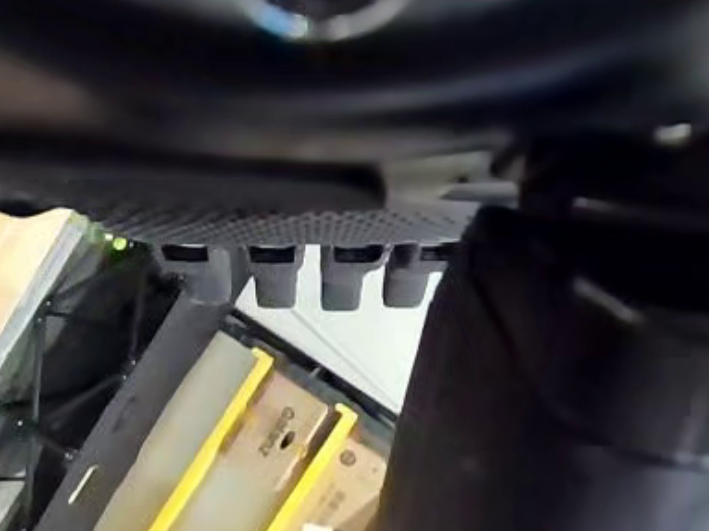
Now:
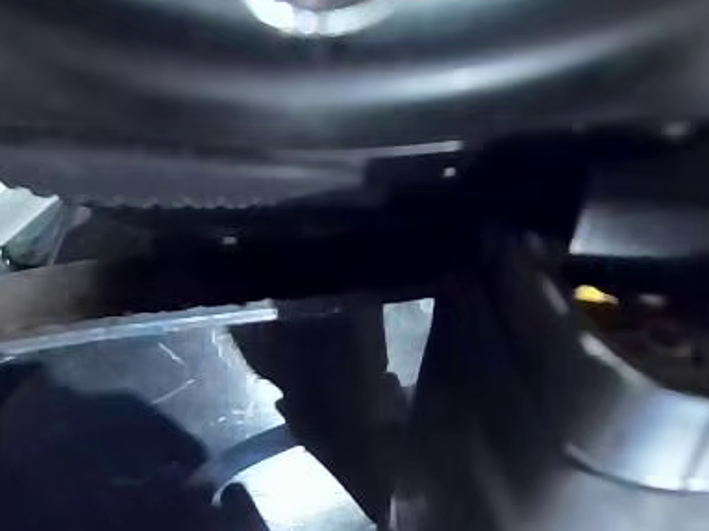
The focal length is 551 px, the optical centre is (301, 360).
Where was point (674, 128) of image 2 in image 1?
on the gripper
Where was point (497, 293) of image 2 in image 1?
on the gripper
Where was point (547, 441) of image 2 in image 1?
on the gripper
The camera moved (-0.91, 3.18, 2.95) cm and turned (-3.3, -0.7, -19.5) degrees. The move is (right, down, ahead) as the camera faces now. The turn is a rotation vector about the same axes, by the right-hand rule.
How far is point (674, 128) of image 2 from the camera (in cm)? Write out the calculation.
Same point in image 1: it moves with the camera, so can't triangulate
Depth ≈ 5.0 cm
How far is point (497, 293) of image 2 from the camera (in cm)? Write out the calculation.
Same point in image 1: it moves with the camera, so can't triangulate
Depth ≈ 6.5 cm
